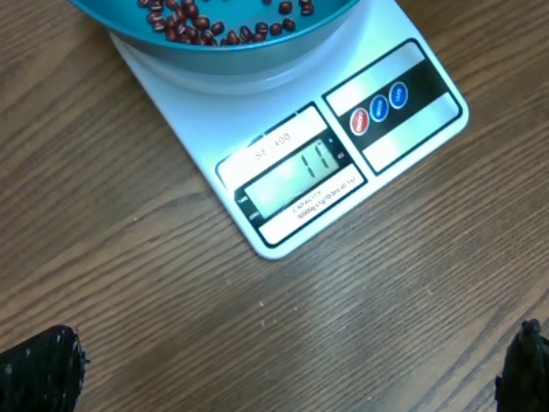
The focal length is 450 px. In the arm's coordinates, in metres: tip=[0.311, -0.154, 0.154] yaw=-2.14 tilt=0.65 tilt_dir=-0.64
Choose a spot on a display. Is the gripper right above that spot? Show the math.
Display: pixel (305, 167)
Spot straight below the gripper: (282, 309)
Gap right in the picture ≈ 0.011 m
Gap up in the picture ≈ 0.079 m
Picture right, in the arm's axes = (cos(yaw), sin(yaw)) = (cos(-2.14), sin(-2.14)) = (-0.539, -0.842)
Picture up, in the arm's axes = (-sin(yaw), cos(yaw)) = (0.842, -0.539)
Move = gap right · picture right + gap up · picture up = 0.011 · (-0.539, -0.842) + 0.079 · (0.842, -0.539) = (0.061, -0.052) m
Target = tip + move = (0.311, -0.154) + (0.061, -0.052) = (0.372, -0.206) m
Length of the move = √(0.061² + (-0.052)²) = 0.080 m
Lined up (within 0.02 m)? 0.080 ≥ 0.02, so no
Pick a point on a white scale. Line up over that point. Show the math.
White scale: pixel (300, 134)
Spot straight below the gripper: (282, 309)
Gap right in the picture ≈ 0.008 m
Gap up in the picture ≈ 0.097 m
Picture right, in the arm's axes = (cos(yaw), sin(yaw)) = (cos(-2.14), sin(-2.14)) = (-0.539, -0.842)
Picture up, in the arm's axes = (-sin(yaw), cos(yaw)) = (0.842, -0.539)
Move = gap right · picture right + gap up · picture up = 0.008 · (-0.539, -0.842) + 0.097 · (0.842, -0.539) = (0.077, -0.059) m
Target = tip + move = (0.311, -0.154) + (0.077, -0.059) = (0.388, -0.213) m
Length of the move = √(0.077² + (-0.059)²) = 0.097 m
Already lined up (within 0.02 m)? 0.097 ≥ 0.02, so no
